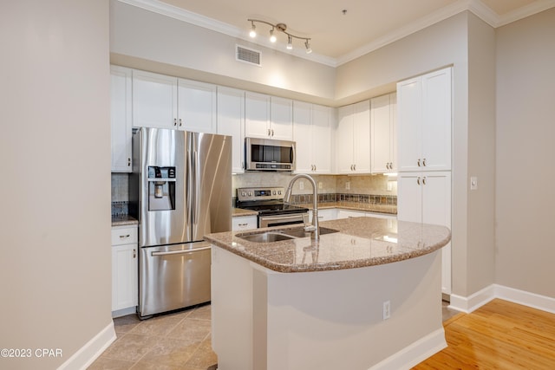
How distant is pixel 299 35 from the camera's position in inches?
134

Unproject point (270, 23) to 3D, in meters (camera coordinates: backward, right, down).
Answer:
(-3.12, -0.07, -1.75)

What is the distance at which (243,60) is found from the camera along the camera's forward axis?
3.32m

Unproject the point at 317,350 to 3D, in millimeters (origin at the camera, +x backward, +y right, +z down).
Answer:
(-1465, 205, 841)

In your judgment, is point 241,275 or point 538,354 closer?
point 241,275

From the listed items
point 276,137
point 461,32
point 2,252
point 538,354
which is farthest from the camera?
point 276,137

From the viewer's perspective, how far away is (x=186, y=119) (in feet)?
10.6

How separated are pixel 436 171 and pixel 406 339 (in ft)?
5.96

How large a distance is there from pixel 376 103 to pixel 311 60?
1072 mm

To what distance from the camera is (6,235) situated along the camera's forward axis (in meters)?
1.49

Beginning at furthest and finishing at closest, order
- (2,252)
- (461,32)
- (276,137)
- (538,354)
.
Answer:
(276,137) → (461,32) → (538,354) → (2,252)

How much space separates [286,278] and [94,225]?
1.59m

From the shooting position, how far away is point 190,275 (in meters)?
2.86

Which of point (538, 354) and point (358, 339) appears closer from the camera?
point (358, 339)

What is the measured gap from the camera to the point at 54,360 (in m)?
1.73

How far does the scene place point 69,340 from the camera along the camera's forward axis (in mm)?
1874

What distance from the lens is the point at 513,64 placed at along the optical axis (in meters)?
3.02

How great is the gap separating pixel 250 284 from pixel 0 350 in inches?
49.9

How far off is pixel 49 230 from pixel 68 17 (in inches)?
54.2

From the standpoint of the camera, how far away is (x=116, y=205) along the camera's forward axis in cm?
310

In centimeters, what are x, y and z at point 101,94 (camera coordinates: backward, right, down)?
(-220, -134, -69)

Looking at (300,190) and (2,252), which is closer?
(2,252)

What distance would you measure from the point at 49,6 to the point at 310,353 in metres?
2.50
